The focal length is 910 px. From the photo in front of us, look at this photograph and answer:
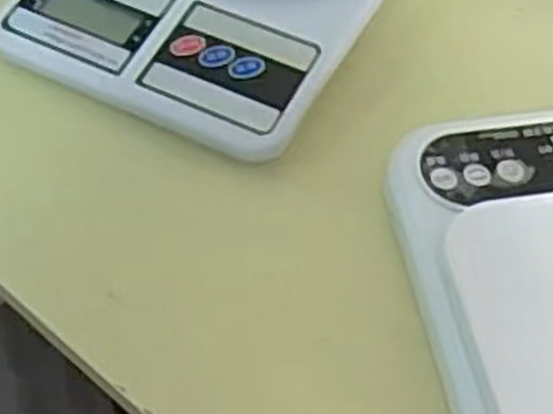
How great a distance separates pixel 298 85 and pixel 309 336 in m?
0.115

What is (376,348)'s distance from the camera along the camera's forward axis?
35.7 cm

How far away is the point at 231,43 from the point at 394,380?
17.1 cm

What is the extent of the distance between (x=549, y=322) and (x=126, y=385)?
15.5cm

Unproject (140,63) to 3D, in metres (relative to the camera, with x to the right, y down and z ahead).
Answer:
(-0.063, -0.066, 0.417)

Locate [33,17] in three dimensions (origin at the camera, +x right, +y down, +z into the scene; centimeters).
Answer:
(-11.6, -9.1, 43.4)

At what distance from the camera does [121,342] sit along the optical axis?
1.151 ft

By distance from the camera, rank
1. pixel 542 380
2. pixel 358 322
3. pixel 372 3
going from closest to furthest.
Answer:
1. pixel 542 380
2. pixel 358 322
3. pixel 372 3

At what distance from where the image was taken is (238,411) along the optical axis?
1.116ft

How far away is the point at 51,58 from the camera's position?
42.1 cm

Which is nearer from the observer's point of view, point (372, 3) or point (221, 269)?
point (221, 269)

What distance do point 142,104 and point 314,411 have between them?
157 millimetres

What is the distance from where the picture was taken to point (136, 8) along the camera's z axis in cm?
43.2

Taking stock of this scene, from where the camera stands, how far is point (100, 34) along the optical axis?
0.427 m

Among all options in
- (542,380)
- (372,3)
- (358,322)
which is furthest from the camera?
(372,3)

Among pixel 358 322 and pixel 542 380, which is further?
pixel 358 322

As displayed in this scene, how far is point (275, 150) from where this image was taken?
0.394 m

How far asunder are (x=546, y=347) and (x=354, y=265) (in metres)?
0.087

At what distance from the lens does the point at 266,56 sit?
1.355 ft

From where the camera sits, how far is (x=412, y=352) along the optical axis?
0.355 metres

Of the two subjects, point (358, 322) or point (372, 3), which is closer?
point (358, 322)

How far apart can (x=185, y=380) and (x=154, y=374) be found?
0.012m

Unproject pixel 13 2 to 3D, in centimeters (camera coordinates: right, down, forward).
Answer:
(-12.7, -9.9, 43.8)
